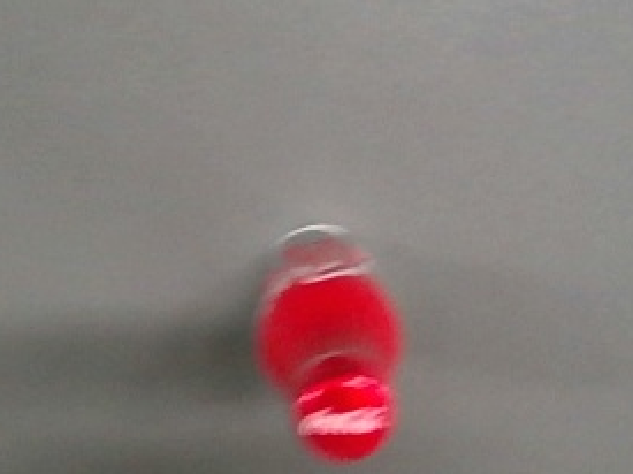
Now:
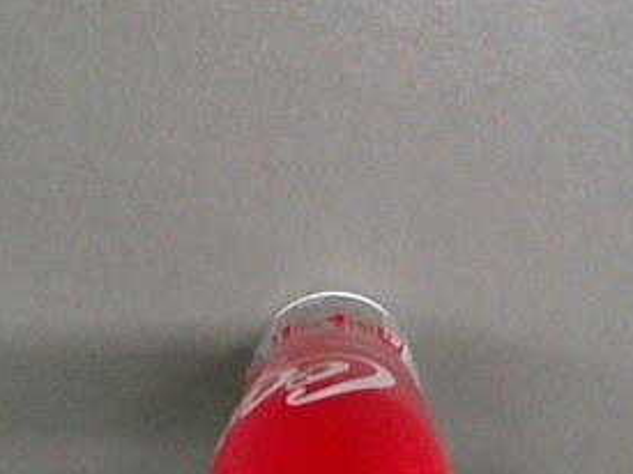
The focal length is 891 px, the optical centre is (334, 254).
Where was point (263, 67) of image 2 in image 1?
[251, 81]
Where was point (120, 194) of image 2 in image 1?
[156, 166]
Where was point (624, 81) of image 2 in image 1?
[490, 89]
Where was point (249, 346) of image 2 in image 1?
[243, 267]
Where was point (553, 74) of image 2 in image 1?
[443, 85]
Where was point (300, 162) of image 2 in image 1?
[276, 144]
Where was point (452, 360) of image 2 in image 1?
[378, 275]
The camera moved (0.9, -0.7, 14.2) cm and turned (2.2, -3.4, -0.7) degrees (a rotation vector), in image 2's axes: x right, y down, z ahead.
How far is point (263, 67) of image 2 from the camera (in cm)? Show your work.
Match in image 1: (251, 81)
Lens distortion: small
Without the rotation = (251, 81) rotated by (-2.2, 3.4, 0.7) degrees = (306, 116)
Disparity in y = 116 − 67 = 49 px
Pixels from centre = 116 − 254 = -138 px
Depth = (focal length × move down − pixels from centre × move ahead) ÷ disparity = (891 × (-0.7) − (-138) × 14.2) ÷ 49 = (-623.7 − (-1959.6)) ÷ 49 = 1335.9 ÷ 49 = 27.3 cm
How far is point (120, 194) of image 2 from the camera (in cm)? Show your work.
Match in image 1: (156, 166)
Lens distortion: small
Without the rotation = (156, 166) rotated by (-2.2, 3.4, 0.7) degrees = (212, 199)
Disparity in x = 212 − 120 = 92 px
Pixels from centre = 212 − 334 = -122 px
Depth = (focal length × move right − pixels from centre × move ahead) ÷ disparity = (891 × 0.9 − (-122) × 14.2) ÷ 92 = (801.9 − (-1732.4)) ÷ 92 = 2534.3 ÷ 92 = 27.5 cm
